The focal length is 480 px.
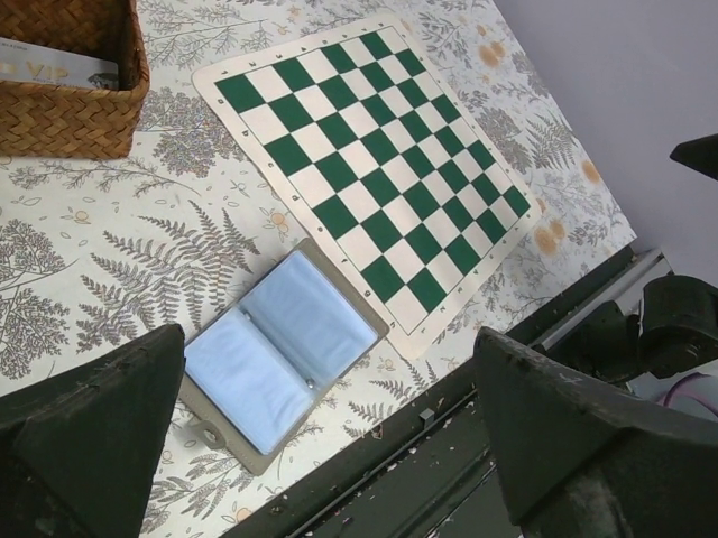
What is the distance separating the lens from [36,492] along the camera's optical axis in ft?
0.237

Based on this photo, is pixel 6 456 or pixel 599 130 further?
pixel 599 130

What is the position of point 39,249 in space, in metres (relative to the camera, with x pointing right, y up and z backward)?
(-0.215, 0.013, -0.312)

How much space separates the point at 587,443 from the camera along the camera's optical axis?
0.272 ft

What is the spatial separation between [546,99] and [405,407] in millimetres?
590

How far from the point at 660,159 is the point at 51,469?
854mm

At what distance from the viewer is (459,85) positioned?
2.172 ft

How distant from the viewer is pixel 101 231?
33.8 cm

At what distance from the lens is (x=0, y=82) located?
26.3cm

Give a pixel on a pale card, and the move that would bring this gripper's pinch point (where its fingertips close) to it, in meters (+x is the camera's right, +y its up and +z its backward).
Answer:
[51, 67], offset (-0.221, 0.172, -0.200)

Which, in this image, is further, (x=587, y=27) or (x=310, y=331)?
(x=587, y=27)

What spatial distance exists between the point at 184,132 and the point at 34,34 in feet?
0.414

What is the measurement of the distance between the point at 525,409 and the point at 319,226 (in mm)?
350

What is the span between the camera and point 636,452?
0.070 metres

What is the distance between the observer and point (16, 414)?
0.073 metres

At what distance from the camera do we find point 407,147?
553 millimetres

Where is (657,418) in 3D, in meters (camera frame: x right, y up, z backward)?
(0.049, -0.024, -0.081)
